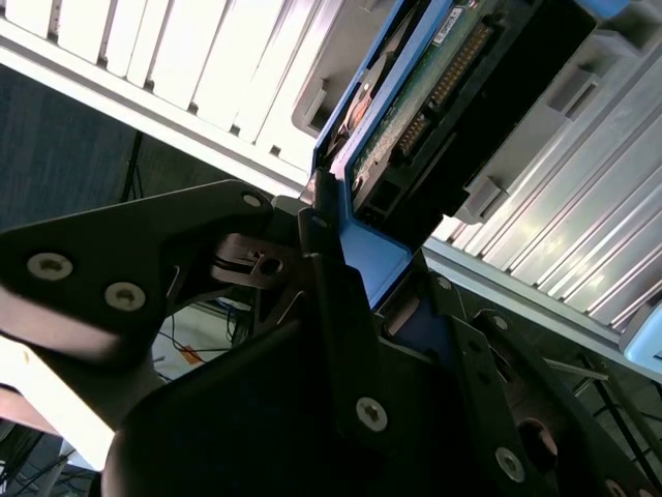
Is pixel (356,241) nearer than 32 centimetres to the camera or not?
Yes.

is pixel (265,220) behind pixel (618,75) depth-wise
No.

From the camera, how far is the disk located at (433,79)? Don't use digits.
Eleven centimetres.

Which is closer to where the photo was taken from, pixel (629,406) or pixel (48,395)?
Pixel (48,395).

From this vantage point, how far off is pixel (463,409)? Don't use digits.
Eight centimetres.

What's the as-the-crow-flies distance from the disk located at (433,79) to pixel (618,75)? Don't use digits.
Thirty-two centimetres.

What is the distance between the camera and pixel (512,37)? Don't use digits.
Ten centimetres.

